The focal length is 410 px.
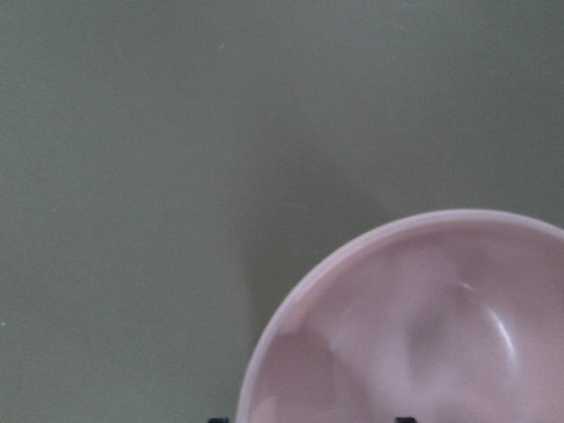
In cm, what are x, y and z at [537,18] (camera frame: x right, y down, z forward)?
(11.1, -8.5, 17.8)

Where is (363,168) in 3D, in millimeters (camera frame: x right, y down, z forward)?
(34, -19, 174)

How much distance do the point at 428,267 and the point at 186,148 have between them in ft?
0.37

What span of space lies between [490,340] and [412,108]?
103 millimetres

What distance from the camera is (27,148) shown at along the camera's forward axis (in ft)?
0.57

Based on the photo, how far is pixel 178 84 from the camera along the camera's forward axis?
17.4 cm

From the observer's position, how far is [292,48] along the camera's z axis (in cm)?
17.4

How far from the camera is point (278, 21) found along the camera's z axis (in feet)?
0.57

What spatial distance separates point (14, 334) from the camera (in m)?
0.17

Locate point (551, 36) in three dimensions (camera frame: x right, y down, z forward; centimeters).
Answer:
(11.7, -7.7, 17.7)

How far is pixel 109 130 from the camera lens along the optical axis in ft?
0.57

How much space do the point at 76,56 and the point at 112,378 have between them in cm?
13.8

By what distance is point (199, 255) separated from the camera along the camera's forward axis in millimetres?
173

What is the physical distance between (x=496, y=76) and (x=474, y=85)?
0.42 inches

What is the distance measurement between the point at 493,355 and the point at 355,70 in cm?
13.4

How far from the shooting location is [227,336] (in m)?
0.17

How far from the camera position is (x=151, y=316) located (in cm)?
17.3

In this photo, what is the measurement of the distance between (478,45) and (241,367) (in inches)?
6.74
